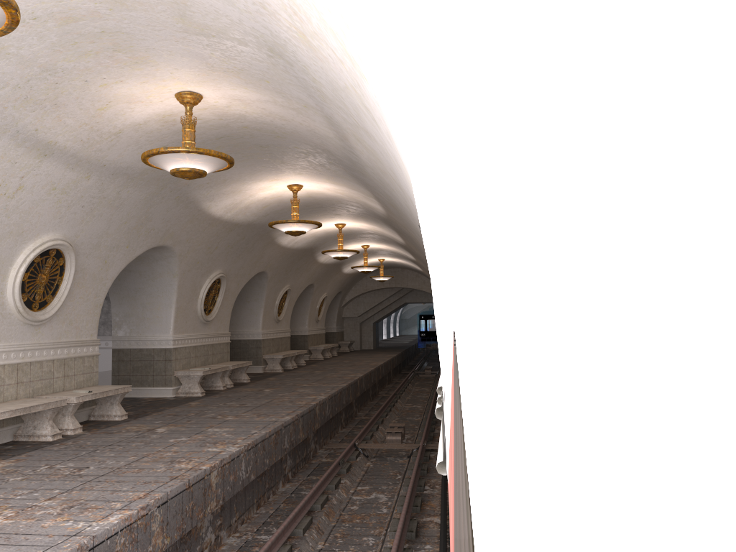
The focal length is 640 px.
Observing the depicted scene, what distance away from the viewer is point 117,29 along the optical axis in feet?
18.2

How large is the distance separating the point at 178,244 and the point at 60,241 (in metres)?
3.40

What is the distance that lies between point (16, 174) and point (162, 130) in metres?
1.77

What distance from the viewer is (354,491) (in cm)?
968

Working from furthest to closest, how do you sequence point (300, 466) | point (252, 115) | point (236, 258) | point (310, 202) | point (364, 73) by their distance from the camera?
point (236, 258), point (310, 202), point (300, 466), point (252, 115), point (364, 73)

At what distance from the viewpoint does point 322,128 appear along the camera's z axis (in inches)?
285

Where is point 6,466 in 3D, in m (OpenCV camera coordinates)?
(-3.73, 1.97, 6.58)

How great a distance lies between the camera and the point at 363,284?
31.1 meters

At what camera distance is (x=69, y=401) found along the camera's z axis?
8469 millimetres

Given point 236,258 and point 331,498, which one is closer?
point 331,498

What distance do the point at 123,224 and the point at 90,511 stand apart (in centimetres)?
574

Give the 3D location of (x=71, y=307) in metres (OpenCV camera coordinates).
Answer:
(-4.35, 0.47, 9.36)

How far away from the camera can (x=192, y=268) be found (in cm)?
1302

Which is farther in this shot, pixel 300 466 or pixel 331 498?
pixel 300 466

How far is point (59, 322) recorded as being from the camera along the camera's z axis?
912cm

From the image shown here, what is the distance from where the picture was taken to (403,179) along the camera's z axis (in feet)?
15.5

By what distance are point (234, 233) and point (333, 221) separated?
327 centimetres

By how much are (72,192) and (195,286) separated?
545 centimetres

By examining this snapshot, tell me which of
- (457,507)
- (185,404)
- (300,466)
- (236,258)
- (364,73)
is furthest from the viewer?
(236,258)

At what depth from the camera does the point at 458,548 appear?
3180 millimetres

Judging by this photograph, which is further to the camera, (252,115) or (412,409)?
(412,409)

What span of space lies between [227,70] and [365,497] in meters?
6.27

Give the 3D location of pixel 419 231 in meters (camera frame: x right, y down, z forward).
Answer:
(0.69, -0.60, 8.54)
